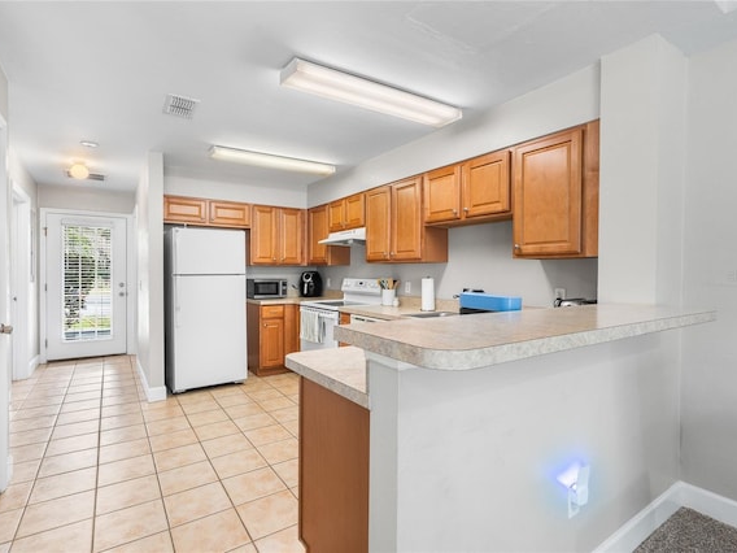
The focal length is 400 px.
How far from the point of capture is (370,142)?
144 inches

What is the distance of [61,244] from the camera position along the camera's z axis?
530cm

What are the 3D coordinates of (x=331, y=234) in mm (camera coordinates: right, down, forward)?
(-445, -504, 4815)

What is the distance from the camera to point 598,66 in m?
2.26

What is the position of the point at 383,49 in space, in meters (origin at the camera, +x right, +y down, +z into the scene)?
(0.08, -1.17, 2.09)

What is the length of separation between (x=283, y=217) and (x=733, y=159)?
4.30m

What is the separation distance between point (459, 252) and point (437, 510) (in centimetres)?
269

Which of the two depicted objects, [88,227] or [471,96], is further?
[88,227]

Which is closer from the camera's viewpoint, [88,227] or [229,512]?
[229,512]

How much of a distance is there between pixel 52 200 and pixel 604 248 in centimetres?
627

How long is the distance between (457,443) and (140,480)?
2.13m

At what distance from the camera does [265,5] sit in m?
1.75

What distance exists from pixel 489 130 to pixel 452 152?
14.7 inches

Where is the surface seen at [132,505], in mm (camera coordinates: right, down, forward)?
(-1240, 1204, 2097)

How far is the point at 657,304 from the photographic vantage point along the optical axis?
2.01 metres

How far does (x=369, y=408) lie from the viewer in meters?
1.10

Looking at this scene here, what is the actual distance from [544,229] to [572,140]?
0.53 metres

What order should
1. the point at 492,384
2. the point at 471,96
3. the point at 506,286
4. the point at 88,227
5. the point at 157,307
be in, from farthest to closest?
the point at 88,227
the point at 157,307
the point at 506,286
the point at 471,96
the point at 492,384

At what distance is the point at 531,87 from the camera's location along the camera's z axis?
8.39ft

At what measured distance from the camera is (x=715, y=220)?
2.12m

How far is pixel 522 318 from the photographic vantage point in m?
1.43

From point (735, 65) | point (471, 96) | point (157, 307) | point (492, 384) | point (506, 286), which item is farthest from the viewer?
point (157, 307)
